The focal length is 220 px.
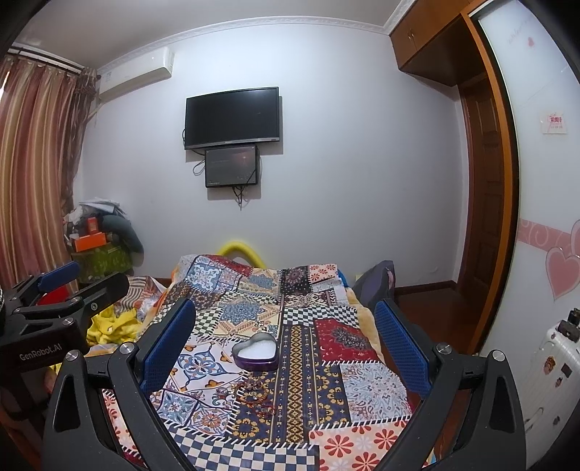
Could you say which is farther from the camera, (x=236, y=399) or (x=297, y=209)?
(x=297, y=209)

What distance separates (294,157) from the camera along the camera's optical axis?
1563 mm

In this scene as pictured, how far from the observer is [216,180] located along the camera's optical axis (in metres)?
1.539

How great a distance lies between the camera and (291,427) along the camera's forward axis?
25.1 cm

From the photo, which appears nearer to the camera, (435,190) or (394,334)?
(394,334)

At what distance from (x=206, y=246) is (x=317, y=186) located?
3.200ft

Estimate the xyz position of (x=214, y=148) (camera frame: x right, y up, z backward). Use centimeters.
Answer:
(-49.8, 66.3, -148.7)

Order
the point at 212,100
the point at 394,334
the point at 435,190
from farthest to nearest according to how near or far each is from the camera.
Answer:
the point at 435,190 → the point at 212,100 → the point at 394,334

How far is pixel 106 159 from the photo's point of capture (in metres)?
1.546

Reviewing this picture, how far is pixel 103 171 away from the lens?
1.568m

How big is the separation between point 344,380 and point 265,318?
0.942 ft

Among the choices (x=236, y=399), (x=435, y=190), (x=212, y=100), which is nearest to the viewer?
(x=236, y=399)

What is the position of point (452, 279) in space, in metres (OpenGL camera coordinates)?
(1.718, -0.400, -1.766)

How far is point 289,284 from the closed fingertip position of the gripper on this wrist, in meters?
0.872

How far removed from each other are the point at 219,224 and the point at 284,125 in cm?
89.2

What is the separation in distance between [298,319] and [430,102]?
2.095 m

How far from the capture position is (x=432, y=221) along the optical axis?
64.95 inches

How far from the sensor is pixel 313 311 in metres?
0.649

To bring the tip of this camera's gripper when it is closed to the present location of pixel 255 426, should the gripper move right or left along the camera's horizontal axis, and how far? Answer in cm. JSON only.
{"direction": "left", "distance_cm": 4.3}

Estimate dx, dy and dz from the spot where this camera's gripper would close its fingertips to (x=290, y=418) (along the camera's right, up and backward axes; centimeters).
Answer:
(1.1, -24.8, -14.5)

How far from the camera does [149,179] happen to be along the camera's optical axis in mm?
1602

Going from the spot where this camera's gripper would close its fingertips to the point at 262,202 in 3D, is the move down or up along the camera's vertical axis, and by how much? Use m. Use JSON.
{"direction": "up", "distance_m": 0.313}

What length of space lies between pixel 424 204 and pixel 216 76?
2038 mm

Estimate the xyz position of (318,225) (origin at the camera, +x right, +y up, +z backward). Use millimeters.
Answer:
(265, 104, -1675)

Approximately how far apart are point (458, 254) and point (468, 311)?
586 mm

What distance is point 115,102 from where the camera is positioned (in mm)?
1419

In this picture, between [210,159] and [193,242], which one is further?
[193,242]
